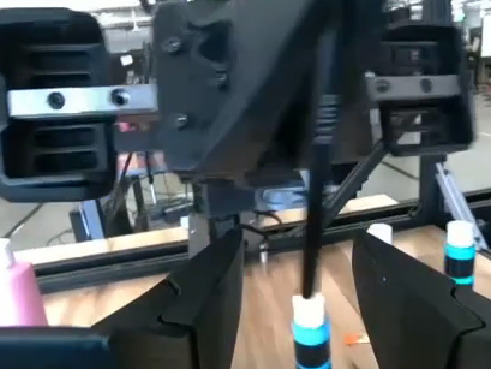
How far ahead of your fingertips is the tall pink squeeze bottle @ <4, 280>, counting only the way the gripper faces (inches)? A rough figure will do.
About 8 inches.

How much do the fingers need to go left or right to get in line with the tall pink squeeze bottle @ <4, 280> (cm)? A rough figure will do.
For the tall pink squeeze bottle @ <4, 280>: 25 centimetres to the left.

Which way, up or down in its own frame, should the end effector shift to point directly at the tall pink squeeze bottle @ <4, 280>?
To aim directly at the tall pink squeeze bottle @ <4, 280>, the end effector must shift, in its own frame, down.

